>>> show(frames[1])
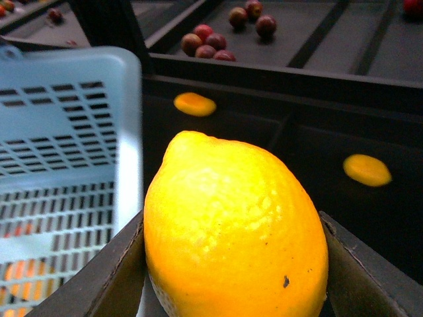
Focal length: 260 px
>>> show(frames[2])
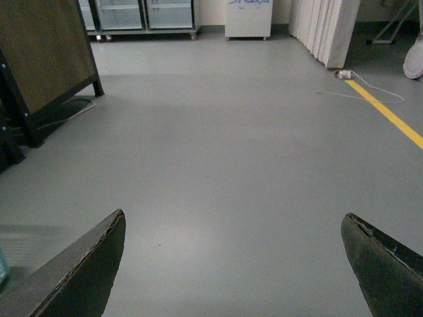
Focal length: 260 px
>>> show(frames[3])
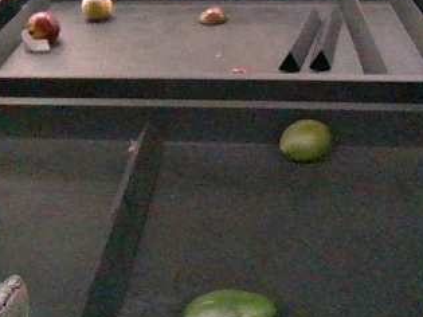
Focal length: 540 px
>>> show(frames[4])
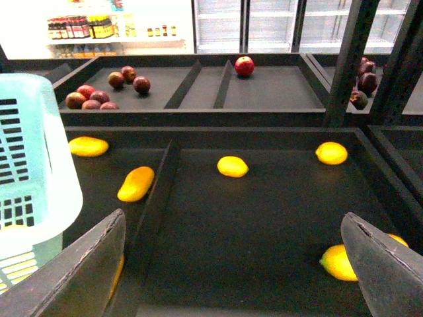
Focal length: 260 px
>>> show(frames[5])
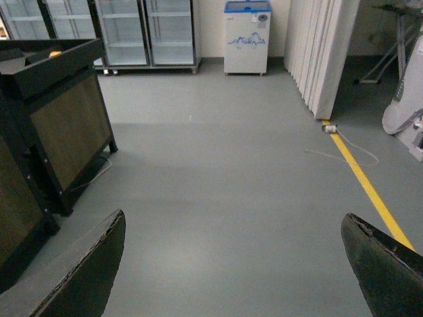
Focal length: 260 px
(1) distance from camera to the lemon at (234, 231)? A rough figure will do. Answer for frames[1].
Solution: The depth is 7 cm.
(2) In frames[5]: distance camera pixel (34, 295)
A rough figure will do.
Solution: Roughly 6 cm from the viewpoint.
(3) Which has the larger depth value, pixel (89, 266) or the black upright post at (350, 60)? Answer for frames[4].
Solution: That would be the black upright post at (350, 60).
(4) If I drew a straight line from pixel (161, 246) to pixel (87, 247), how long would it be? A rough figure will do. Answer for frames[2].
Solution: It's about 71 cm.
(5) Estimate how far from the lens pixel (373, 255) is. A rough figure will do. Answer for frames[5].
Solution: It's about 8 cm away.
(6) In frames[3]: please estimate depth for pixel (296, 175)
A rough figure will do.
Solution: 85 cm from the camera.
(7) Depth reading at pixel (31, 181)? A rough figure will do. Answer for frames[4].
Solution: Roughly 43 cm.
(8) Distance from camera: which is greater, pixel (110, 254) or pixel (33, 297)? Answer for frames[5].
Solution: Pixel (110, 254) is further.
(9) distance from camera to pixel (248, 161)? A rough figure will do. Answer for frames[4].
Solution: About 80 cm.
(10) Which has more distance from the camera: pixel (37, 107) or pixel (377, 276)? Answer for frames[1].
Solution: I think pixel (37, 107).
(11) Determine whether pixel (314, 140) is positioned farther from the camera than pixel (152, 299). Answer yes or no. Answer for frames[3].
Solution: Yes.
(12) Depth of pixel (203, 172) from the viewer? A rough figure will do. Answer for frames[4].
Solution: Estimated at 76 cm.
